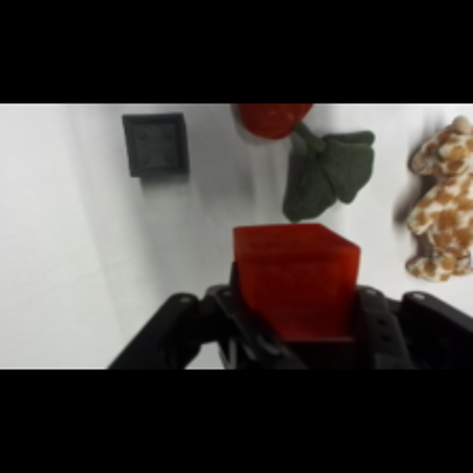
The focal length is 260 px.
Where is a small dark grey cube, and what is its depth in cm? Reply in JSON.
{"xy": [157, 144], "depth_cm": 23.8}
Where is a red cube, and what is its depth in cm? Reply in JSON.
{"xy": [300, 277], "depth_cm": 11.3}
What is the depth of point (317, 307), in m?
0.12
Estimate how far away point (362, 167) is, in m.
0.28
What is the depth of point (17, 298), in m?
0.30
